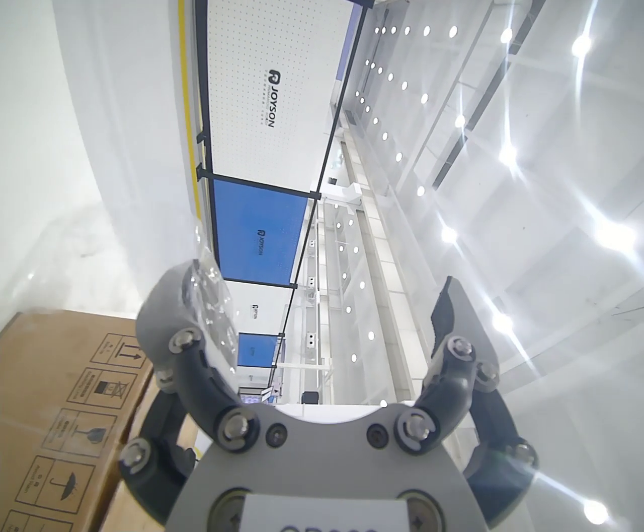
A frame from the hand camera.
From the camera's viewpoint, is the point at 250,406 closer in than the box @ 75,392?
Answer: yes
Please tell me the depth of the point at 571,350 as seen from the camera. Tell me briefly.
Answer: Depth: 3.46 metres.
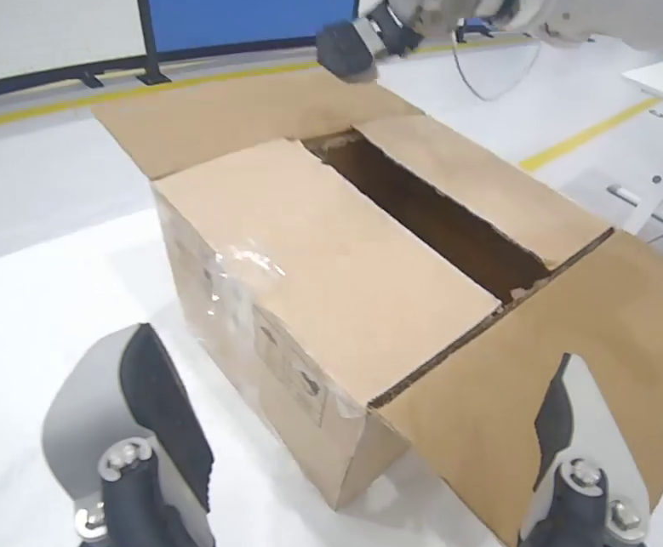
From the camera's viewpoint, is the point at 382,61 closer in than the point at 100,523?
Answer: no
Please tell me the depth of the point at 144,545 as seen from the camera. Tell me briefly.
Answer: Depth: 0.06 metres.
